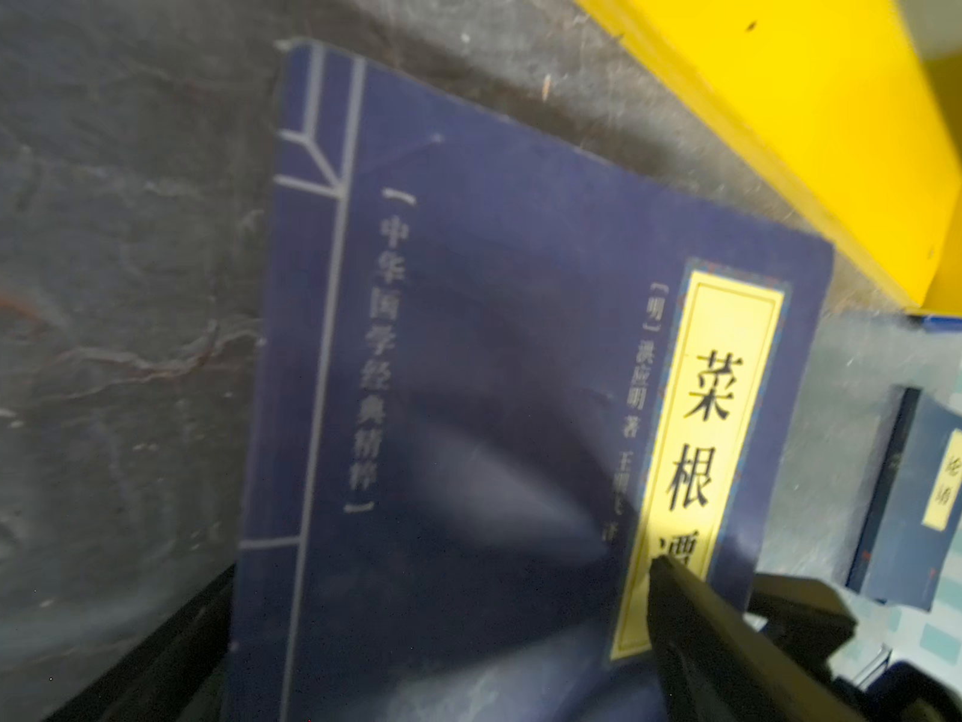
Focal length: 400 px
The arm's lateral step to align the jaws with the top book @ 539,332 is 17 millimeters to the right.
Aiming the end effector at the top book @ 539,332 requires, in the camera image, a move up.
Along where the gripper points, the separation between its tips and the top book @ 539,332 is 9 millimeters.
